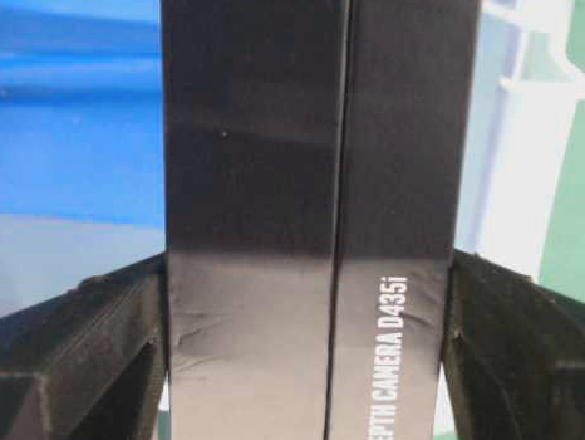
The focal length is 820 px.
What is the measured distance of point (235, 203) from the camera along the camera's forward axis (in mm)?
137

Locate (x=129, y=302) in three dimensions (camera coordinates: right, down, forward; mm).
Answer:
(-26, 13, 130)

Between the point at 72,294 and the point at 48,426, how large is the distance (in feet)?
0.104

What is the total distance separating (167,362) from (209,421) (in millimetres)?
14

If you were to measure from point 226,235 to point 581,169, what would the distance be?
339 mm

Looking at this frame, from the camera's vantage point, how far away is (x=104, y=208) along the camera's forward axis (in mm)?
419

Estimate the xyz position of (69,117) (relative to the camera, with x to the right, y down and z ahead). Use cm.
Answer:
(-11.0, -5.1, 40.8)

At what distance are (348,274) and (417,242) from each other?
1.3 centimetres

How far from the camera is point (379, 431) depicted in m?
0.156

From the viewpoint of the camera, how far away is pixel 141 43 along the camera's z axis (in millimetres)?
399

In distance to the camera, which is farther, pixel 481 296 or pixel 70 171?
pixel 70 171

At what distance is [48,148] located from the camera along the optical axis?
1.352ft

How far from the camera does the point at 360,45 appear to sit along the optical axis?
0.127 meters

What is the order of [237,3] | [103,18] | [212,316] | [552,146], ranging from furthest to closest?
1. [103,18]
2. [552,146]
3. [212,316]
4. [237,3]

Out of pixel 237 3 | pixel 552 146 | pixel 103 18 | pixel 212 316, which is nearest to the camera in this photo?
pixel 237 3

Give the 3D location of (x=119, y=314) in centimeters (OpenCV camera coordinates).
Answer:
(-2.6, 1.5, 12.5)

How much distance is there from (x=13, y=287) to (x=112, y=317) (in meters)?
0.358

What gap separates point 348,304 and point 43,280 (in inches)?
13.53

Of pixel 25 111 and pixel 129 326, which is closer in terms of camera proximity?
pixel 129 326

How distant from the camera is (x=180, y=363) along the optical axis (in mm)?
150

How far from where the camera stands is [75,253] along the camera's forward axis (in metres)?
0.447

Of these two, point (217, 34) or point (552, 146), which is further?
point (552, 146)

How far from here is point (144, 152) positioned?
411mm
